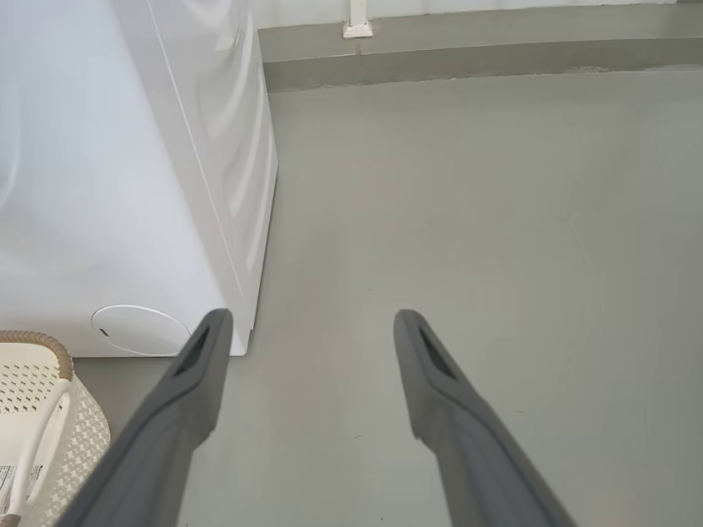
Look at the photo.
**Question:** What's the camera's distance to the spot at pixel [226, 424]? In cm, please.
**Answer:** Roughly 45.8 cm

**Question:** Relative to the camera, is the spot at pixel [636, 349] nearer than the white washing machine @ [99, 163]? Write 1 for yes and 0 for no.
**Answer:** 0

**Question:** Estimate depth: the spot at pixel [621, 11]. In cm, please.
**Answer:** Roughly 115.7 cm

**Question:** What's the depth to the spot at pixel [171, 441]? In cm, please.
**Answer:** Roughly 6.5 cm

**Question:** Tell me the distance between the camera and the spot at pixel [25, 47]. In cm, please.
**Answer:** Roughly 22.9 cm

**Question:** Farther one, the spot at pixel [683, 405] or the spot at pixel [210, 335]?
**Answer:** The spot at pixel [683, 405]

